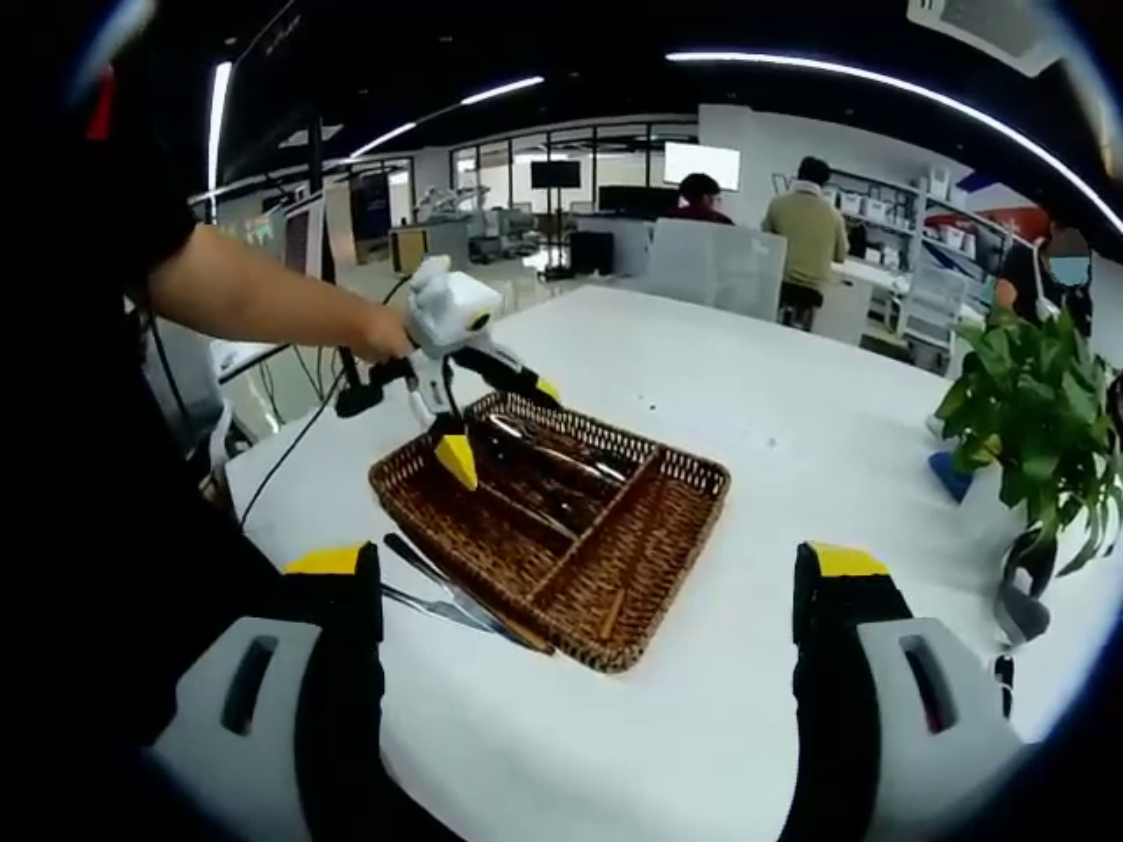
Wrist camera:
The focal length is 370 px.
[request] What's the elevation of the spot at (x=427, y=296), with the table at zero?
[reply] 24.9 cm
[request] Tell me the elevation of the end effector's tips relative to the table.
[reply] 21.7 cm
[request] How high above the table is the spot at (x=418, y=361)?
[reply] 18.9 cm
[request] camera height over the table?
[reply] 33.0 cm
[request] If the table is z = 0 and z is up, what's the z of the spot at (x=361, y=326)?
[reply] 22.2 cm
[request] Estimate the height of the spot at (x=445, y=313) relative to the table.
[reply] 23.1 cm
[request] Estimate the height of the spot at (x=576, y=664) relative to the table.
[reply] 0.0 cm
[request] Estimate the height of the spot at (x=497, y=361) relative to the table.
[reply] 16.4 cm
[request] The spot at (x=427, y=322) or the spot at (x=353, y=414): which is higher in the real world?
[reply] The spot at (x=427, y=322)
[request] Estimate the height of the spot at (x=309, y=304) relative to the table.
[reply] 25.9 cm
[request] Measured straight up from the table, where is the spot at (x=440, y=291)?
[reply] 25.1 cm
